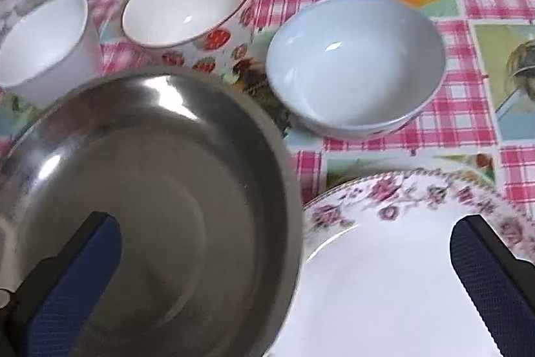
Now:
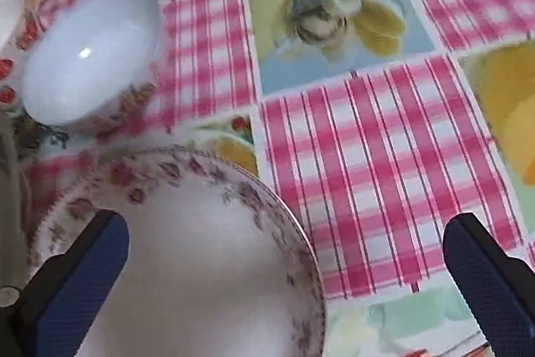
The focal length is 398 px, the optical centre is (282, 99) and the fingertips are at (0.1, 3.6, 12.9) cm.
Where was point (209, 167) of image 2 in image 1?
[479, 198]
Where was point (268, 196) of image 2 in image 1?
[534, 231]
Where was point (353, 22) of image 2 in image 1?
out of view
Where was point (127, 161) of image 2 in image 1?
[397, 178]
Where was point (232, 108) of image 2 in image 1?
[475, 146]
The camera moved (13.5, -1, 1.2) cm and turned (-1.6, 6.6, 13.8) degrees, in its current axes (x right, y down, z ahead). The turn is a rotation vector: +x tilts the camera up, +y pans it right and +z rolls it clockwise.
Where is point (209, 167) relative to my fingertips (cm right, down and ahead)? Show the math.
Match in image 1: (479, 198)
Lens distortion: too large to triangulate
Estimated depth ≈ 20.1 cm
Right of the camera = (x - centre x) · depth / focal length = (209 - 282) · 20.1 / 398 = -3.7 cm
Down from the camera = (y - centre y) · depth / focal length = (167 - 99) · 20.1 / 398 = 3.4 cm
Offset = (right, down, depth) - fingertips = (-3.7, 3.4, 20.1) - (0.1, 3.6, 12.9) = (-3.8, -0.2, 7.2) cm
Would closing now pinch that exact spot? no
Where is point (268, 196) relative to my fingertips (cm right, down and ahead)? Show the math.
Match in image 1: (534, 231)
Lens distortion: too large to triangulate
Estimated depth ≈ 18.1 cm
Right of the camera = (x - centre x) · depth / focal length = (268 - 282) · 18.1 / 398 = -0.6 cm
Down from the camera = (y - centre y) · depth / focal length = (196 - 99) · 18.1 / 398 = 4.4 cm
Offset = (right, down, depth) - fingertips = (-0.6, 4.4, 18.1) - (0.1, 3.6, 12.9) = (-0.7, 0.8, 5.2) cm
Would closing now pinch that exact spot? no
